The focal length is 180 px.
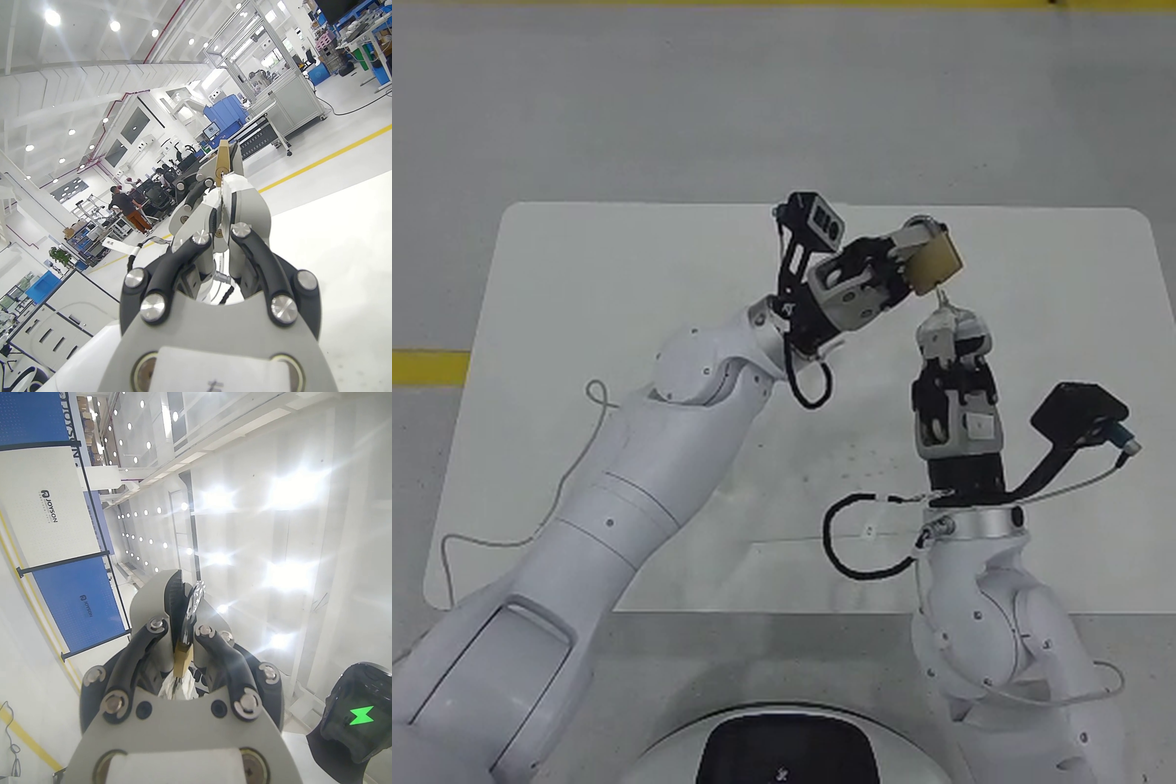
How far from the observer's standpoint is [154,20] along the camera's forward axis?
3.929 m

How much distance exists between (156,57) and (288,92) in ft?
13.468

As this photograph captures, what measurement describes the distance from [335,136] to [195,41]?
5536 mm

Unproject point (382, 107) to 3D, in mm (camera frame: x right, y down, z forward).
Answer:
(2187, -1040, 1703)

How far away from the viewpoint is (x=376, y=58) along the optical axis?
1.847 m

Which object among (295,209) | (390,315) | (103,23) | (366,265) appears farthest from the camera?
(103,23)

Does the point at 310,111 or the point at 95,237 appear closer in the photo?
the point at 310,111

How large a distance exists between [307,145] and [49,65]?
501.7 centimetres

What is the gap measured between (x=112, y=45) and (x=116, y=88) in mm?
1038

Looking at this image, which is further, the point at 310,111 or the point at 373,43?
the point at 310,111

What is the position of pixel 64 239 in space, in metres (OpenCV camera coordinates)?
(-3.885, 1.294, 5.581)

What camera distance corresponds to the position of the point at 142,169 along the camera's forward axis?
6532 mm

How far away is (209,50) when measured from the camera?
3.075 metres

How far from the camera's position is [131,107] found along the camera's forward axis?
6.077 m

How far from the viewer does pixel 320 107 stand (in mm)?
2558

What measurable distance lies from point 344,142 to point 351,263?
7.066ft

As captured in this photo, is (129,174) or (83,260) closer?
(83,260)

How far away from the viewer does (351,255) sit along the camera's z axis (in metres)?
0.327

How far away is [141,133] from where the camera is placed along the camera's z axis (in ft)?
20.349

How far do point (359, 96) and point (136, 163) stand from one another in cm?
626.9

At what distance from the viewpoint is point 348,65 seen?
3.490 metres

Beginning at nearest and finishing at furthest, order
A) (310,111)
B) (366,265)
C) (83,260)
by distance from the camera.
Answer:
(366,265) < (310,111) < (83,260)

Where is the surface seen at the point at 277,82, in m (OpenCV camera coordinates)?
(1.341, -1.860, 2.642)
